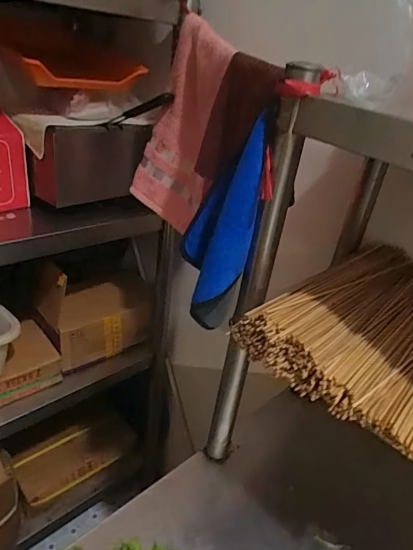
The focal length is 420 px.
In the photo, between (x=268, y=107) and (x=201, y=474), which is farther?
(x=201, y=474)

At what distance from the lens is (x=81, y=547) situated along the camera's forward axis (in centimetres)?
55.5

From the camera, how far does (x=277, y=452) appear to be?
2.352 ft

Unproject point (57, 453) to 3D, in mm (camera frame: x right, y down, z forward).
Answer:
(-408, 491, 1148)

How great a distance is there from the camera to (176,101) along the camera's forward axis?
61.2cm

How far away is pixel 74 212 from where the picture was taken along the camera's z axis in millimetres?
790

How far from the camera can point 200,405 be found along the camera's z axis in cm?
115.5

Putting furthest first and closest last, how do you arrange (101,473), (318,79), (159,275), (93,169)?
(101,473), (159,275), (93,169), (318,79)

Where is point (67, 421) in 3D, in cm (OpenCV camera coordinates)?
(-38.9, 40.8, 116.7)

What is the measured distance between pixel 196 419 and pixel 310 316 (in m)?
0.778

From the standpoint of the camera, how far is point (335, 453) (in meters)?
0.691

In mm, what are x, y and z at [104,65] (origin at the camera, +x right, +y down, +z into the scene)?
(-143, -295, 588)

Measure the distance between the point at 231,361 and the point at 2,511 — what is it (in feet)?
2.319

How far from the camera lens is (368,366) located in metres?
0.458

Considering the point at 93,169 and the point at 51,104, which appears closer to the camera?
the point at 51,104

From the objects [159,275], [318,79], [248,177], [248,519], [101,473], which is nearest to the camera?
[318,79]

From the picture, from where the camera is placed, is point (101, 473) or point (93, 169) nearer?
point (93, 169)

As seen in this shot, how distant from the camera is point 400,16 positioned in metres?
0.401

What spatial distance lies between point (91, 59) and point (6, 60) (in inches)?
4.41

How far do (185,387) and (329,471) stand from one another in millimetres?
535

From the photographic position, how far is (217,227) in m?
0.509

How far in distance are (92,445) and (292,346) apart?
912 millimetres

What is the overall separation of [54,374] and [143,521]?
434 mm
